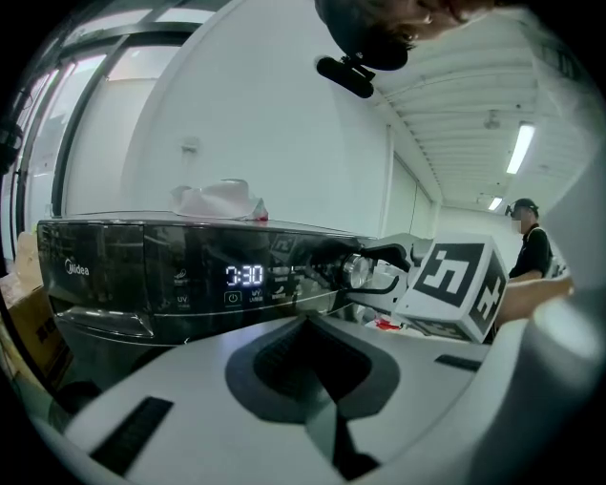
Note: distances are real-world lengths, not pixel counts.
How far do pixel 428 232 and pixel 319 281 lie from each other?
5222mm

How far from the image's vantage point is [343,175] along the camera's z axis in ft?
4.872

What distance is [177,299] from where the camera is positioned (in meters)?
0.111

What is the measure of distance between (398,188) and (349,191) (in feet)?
5.342

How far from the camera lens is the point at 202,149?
756mm

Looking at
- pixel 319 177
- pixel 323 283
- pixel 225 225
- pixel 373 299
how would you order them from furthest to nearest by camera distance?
pixel 319 177, pixel 323 283, pixel 373 299, pixel 225 225

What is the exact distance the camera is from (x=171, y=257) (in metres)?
0.105

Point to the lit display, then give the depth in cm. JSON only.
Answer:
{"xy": [245, 277], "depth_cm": 14.9}

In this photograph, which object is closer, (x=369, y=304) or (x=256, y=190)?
(x=369, y=304)

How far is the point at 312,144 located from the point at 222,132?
0.783 metres

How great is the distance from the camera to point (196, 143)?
722mm

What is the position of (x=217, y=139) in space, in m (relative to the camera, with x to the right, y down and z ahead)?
(-0.594, -0.710, 0.789)

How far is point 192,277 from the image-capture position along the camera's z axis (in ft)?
0.389

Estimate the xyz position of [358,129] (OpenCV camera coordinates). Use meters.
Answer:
(0.702, -1.453, 1.498)

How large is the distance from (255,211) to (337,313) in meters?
0.260

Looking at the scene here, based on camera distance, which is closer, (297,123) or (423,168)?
(297,123)

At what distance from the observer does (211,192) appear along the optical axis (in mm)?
244

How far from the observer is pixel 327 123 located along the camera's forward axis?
48.88 inches
